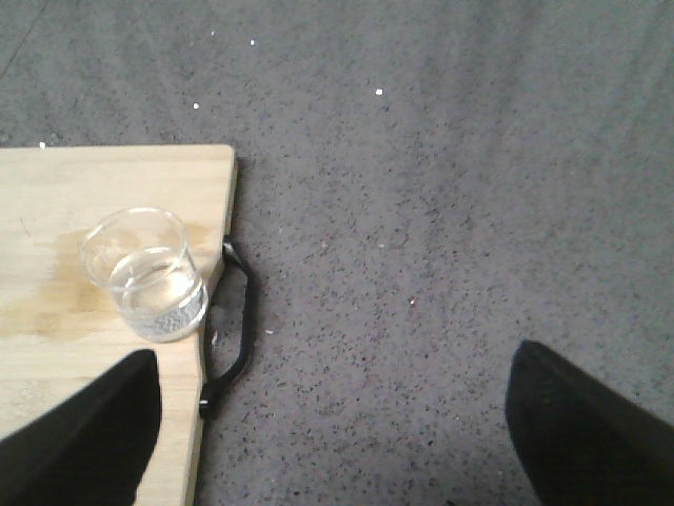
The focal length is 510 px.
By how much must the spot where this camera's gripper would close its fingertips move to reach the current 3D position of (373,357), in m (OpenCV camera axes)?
(0.018, 0.034, 0.177)

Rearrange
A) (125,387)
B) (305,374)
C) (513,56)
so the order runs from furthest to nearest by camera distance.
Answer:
(513,56) > (305,374) > (125,387)

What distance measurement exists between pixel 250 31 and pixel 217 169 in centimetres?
20.3

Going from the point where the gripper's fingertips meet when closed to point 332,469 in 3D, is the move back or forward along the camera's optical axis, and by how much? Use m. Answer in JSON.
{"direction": "forward", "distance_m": 0.140}

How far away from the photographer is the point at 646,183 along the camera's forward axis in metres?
0.37

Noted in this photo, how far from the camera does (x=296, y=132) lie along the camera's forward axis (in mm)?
409

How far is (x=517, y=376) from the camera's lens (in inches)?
4.35

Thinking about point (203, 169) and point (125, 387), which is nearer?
point (125, 387)

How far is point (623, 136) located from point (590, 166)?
0.05 meters

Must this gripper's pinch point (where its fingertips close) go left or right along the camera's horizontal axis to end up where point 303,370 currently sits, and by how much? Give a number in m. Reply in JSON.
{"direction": "left", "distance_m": 0.022}

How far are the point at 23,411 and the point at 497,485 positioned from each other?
23.6 cm

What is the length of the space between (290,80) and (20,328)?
28.2 cm

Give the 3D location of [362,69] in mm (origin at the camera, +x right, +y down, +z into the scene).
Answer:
(19, -154, 459)

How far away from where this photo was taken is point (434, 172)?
38.2 centimetres

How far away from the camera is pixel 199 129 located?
412 millimetres

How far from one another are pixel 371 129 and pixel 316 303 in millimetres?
164

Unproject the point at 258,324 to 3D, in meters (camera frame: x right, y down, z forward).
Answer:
(-0.049, 0.049, 0.308)

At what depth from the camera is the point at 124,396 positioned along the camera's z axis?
9.3 centimetres

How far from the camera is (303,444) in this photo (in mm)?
265

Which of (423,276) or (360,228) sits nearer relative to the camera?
(423,276)

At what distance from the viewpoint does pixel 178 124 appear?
0.41m

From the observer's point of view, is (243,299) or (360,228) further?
(360,228)

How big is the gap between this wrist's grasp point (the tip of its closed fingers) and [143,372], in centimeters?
4.3

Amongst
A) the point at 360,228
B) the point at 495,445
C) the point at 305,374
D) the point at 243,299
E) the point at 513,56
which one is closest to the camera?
the point at 495,445

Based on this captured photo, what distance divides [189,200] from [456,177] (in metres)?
0.19

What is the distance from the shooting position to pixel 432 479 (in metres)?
0.26

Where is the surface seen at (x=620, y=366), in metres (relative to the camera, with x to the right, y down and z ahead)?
(0.156, 0.069, 0.290)
